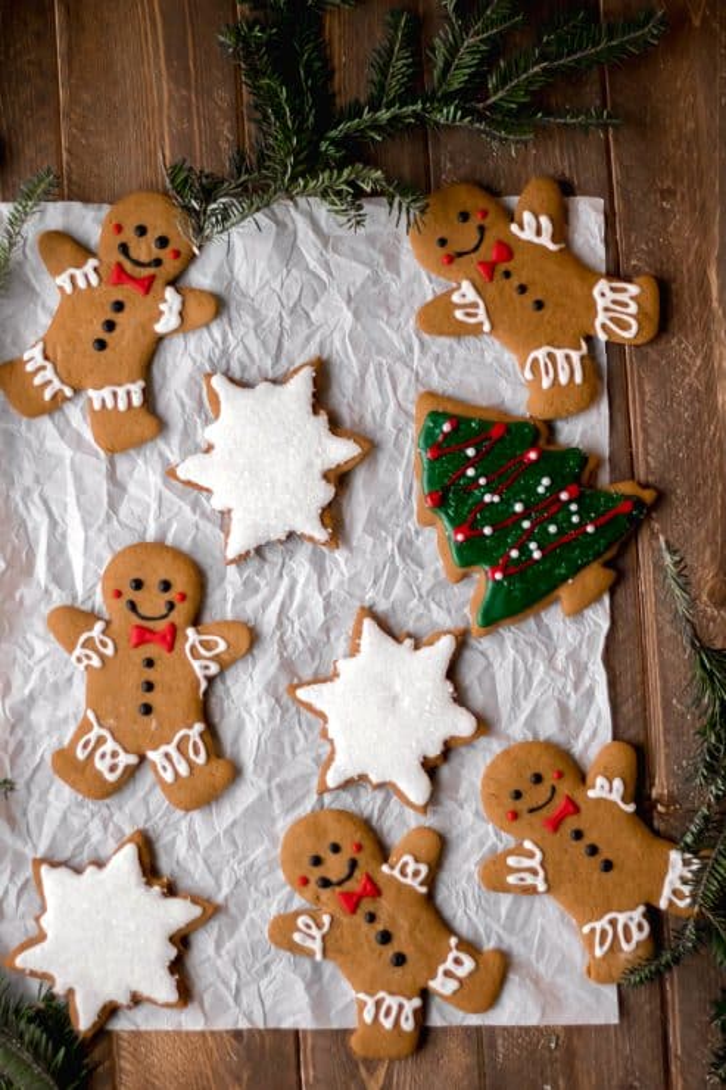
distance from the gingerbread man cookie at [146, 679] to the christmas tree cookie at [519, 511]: 17.8 centimetres
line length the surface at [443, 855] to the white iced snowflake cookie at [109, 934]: 14.9 centimetres
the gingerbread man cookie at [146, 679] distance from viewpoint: 70.3 centimetres
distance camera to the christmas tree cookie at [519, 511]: 70.0 centimetres
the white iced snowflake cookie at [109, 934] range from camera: 69.8 centimetres
